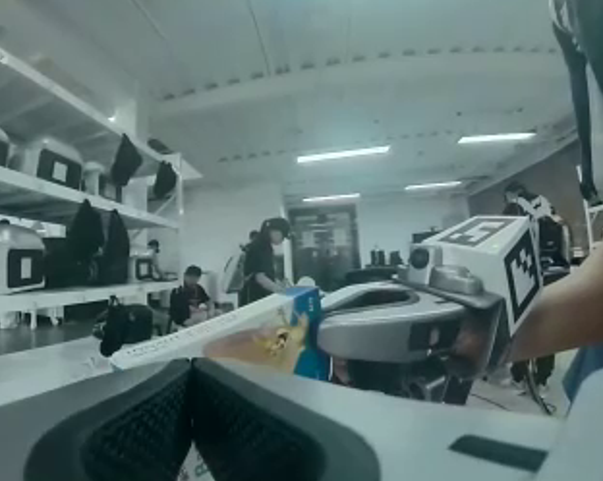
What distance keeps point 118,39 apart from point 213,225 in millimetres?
3958

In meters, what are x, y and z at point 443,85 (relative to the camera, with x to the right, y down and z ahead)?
(1.678, -1.635, 3.134)

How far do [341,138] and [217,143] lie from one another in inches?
71.20

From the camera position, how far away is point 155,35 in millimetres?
1714

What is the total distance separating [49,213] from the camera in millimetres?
1093

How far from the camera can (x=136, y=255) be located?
5.239 feet

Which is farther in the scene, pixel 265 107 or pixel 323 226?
pixel 323 226

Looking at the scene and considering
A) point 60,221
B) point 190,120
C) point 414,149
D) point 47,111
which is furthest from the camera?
point 414,149

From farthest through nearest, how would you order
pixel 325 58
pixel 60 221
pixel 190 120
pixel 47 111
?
pixel 190 120, pixel 325 58, pixel 60 221, pixel 47 111

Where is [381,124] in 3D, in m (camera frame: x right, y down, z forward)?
(1.149, -1.532, 4.011)

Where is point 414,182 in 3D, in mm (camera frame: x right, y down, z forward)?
(2349, -1140, 6233)

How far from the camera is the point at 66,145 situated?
92.0 cm

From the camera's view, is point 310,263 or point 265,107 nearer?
point 265,107

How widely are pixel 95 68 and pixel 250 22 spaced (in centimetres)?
124.7

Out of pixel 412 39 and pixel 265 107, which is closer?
pixel 412 39

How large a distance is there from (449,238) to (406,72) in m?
2.940

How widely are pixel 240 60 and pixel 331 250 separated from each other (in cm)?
493.7

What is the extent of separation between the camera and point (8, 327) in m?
2.274

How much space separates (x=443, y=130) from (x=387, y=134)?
0.900 metres

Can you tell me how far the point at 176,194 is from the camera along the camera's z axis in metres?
2.038

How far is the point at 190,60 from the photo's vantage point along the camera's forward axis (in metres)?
2.121

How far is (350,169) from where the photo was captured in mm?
5911

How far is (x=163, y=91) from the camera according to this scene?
2462 millimetres
